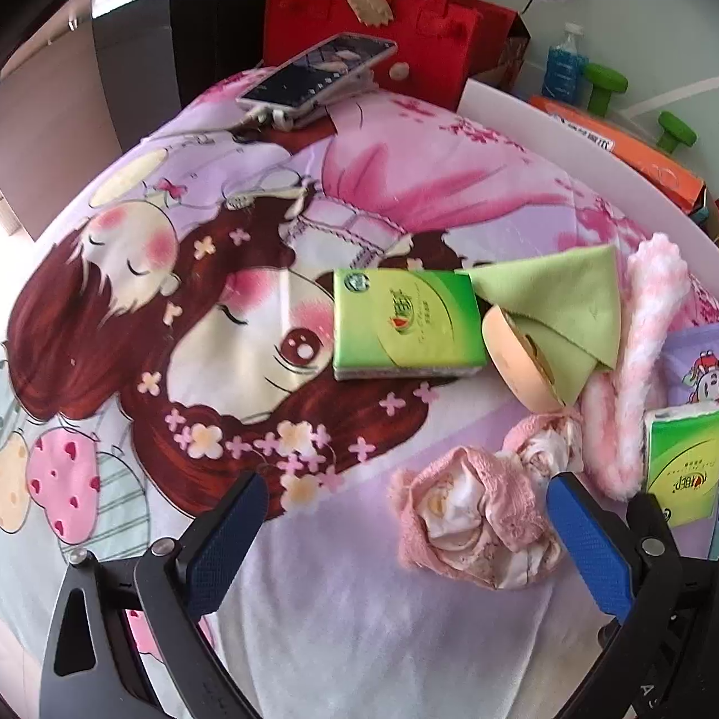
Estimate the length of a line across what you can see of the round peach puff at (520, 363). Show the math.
Physical size ~ 5.0 cm
Edges: (484, 315), (556, 411)
Size in pixels = sqrt((556 - 484)**2 + (411 - 315)**2) = 120 px
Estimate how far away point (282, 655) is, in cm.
10.1
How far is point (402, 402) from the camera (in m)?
0.15
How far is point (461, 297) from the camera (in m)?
0.15
